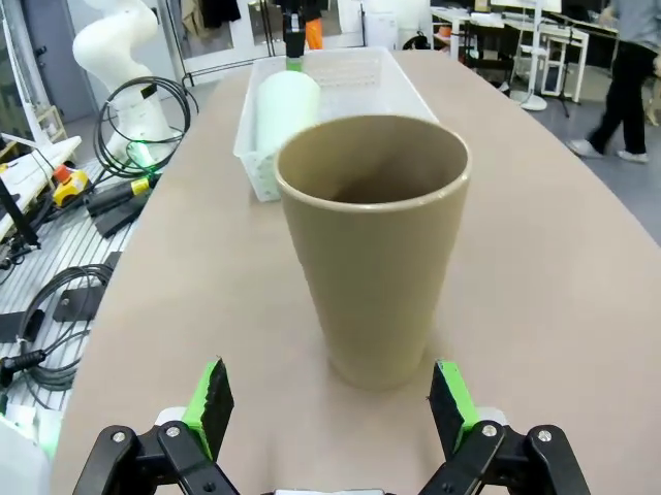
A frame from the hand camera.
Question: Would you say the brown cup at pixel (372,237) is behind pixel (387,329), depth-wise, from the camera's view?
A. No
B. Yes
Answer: A.

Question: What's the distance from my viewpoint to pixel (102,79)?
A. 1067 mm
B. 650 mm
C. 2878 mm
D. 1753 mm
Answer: B.

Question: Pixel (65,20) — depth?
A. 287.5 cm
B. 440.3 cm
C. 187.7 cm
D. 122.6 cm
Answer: A.

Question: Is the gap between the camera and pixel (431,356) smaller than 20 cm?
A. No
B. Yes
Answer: A.

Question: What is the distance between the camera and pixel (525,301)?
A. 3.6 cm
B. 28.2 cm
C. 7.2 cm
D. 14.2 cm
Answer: B.

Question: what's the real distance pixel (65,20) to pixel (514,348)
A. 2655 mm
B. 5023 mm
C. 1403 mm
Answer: B.

